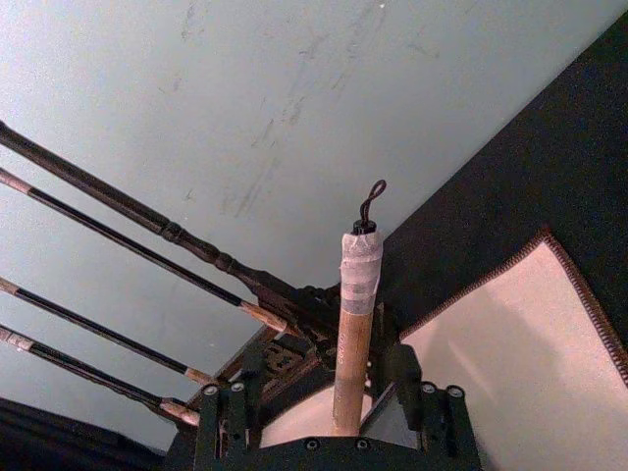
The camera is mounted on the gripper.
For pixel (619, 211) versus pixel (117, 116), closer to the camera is pixel (619, 211).
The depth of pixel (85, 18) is 34 cm.
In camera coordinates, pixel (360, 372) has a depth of 16 cm.
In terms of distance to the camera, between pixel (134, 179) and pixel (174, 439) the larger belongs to pixel (174, 439).
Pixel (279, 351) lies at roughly 33 cm from the camera.
